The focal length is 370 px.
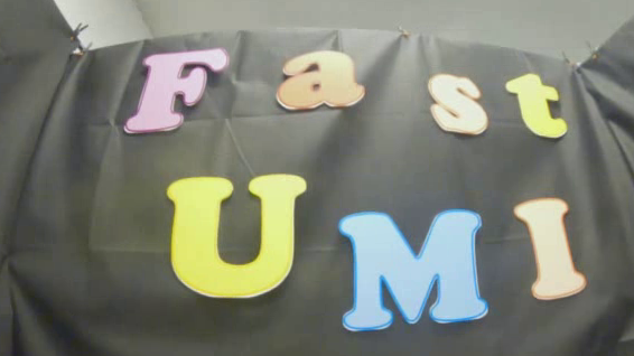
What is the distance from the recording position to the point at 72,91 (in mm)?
993

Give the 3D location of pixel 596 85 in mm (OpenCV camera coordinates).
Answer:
(985, -427, 962)

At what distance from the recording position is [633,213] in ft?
2.381

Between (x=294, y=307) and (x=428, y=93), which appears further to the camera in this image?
(x=428, y=93)

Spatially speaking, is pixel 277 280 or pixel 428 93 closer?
pixel 277 280

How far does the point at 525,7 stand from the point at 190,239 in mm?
2618

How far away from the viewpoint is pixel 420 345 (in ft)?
2.407

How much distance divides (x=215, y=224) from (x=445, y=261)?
575 millimetres

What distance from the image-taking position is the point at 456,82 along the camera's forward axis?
3.433 feet

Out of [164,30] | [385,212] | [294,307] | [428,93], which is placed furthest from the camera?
[164,30]

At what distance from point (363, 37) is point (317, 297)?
0.943 meters

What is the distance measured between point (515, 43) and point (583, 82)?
1.582m

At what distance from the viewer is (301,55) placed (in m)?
1.095

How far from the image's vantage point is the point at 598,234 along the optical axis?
0.782 metres

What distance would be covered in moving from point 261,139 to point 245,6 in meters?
1.950

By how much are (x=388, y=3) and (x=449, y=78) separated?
156.0 cm

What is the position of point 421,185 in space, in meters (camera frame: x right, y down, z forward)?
(0.273, 0.018, 0.906)

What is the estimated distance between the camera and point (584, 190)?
0.857m

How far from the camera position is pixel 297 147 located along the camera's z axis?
0.944 m

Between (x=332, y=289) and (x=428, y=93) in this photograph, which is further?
(x=428, y=93)

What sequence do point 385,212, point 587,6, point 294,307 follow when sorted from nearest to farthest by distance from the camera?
point 294,307
point 385,212
point 587,6

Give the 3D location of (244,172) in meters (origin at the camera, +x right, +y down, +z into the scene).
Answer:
(-0.186, -0.017, 0.912)

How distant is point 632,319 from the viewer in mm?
601
